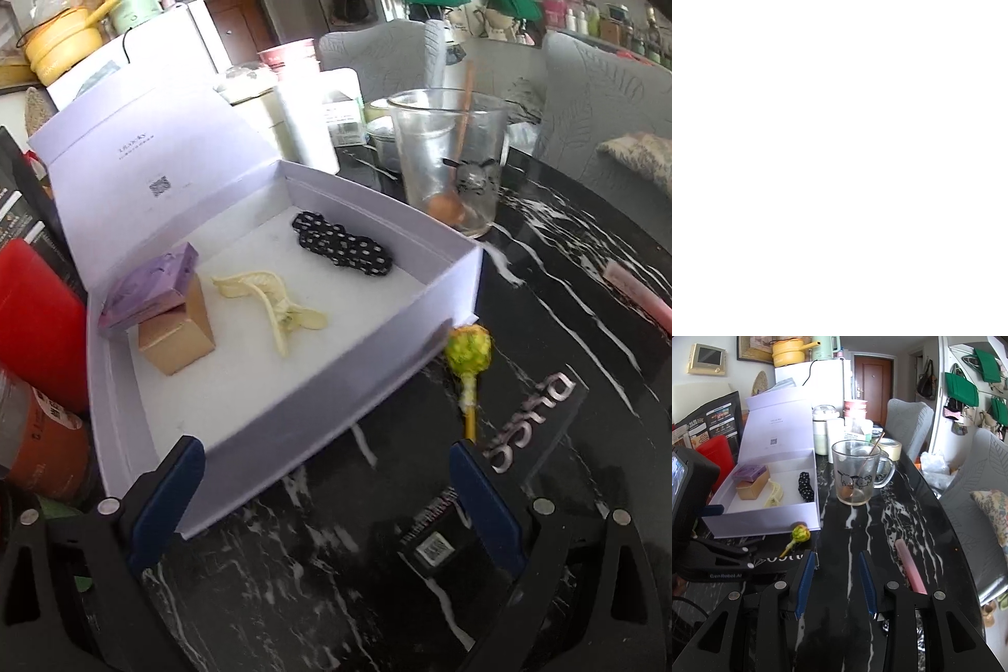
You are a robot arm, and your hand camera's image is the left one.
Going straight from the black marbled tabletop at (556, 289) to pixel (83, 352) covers 0.37 m.
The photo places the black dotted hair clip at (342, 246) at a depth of 0.22 m.
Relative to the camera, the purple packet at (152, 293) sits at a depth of 0.18 m.
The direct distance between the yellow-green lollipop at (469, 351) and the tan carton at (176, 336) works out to 0.18 m.
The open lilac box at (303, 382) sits 0.12 m from the camera.
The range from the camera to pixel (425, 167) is 0.19 m.
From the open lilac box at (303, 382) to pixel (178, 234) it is 0.22 m.
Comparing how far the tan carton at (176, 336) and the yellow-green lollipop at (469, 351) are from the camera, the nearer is the yellow-green lollipop.
